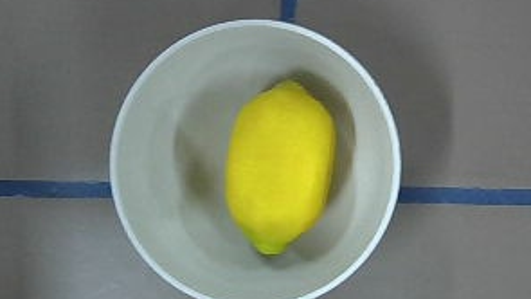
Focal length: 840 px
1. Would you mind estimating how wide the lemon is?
2.2 inches
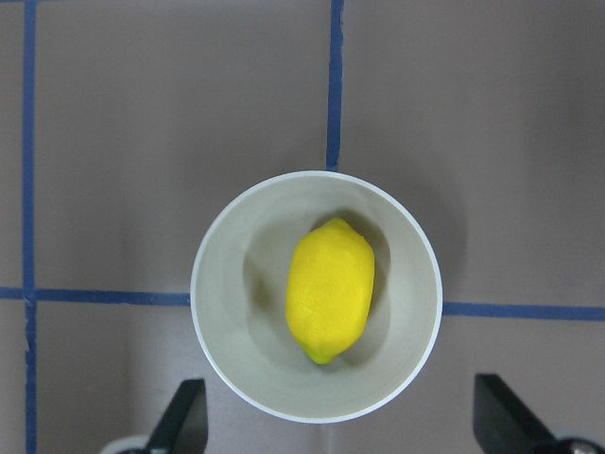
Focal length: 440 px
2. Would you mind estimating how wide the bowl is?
5.9 inches
